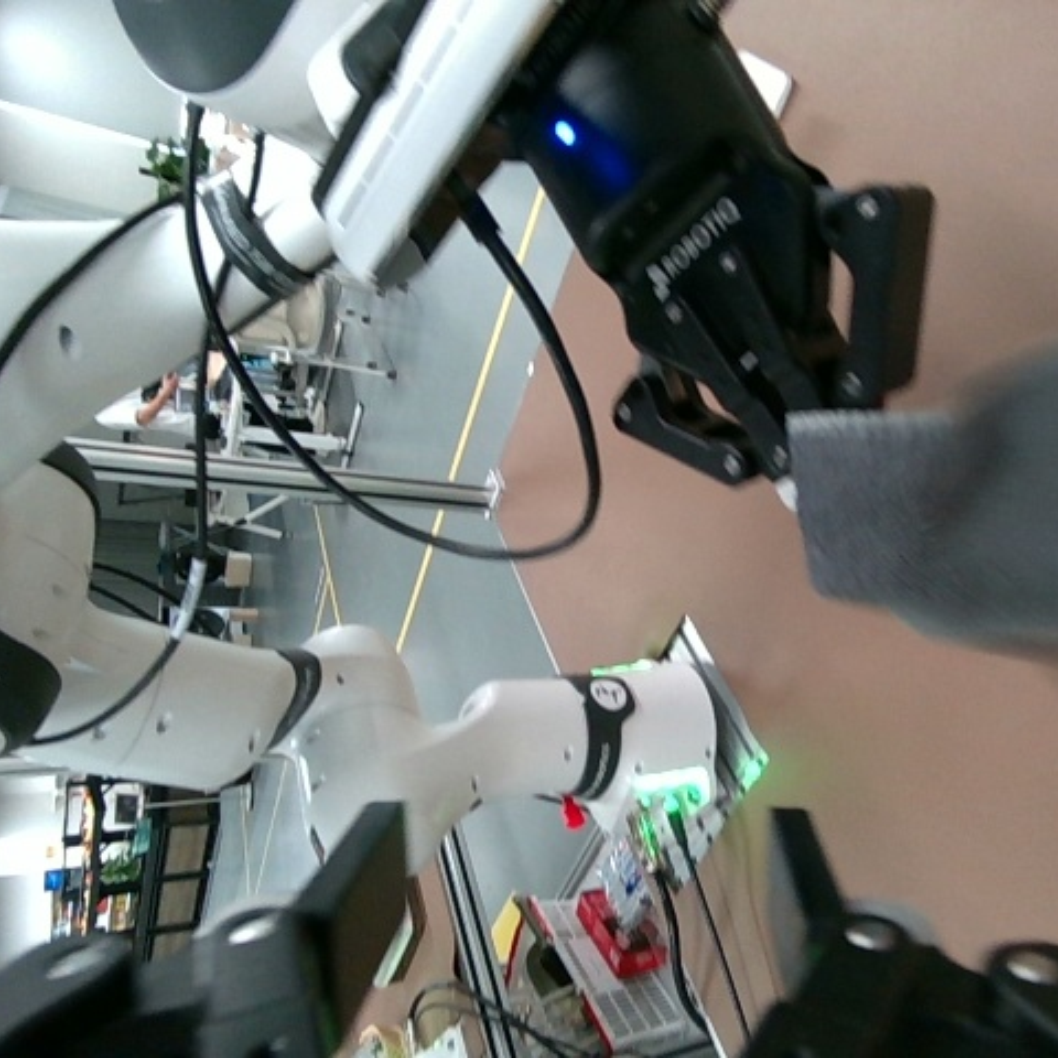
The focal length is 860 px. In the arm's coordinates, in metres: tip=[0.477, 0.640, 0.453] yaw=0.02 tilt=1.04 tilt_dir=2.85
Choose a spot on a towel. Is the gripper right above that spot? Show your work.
Towel: pixel (1006, 505)
Where the gripper would land: right of the picture
Gap right in the picture ≈ -0.017 m
Gap up in the picture ≈ 0.082 m
Picture right, in the arm's axes = (cos(yaw), sin(yaw)) = (cos(0.02), sin(0.02)) = (1.000, 0.020)
Picture up, in the arm's axes = (-sin(yaw), cos(yaw)) = (-0.020, 1.000)
Move = gap right × picture right + gap up × picture up = -0.017 × (1.000, 0.020) + 0.082 × (-0.020, 1.000) = (-0.019, 0.082) m
New position = tip + move = (0.477, 0.640) + (-0.019, 0.082) = (0.458, 0.722) m
Length of the move = √((-0.019)² + 0.082²) = 0.084 m
Lined up (within 0.02 m)? 0.084 ≥ 0.02, so no
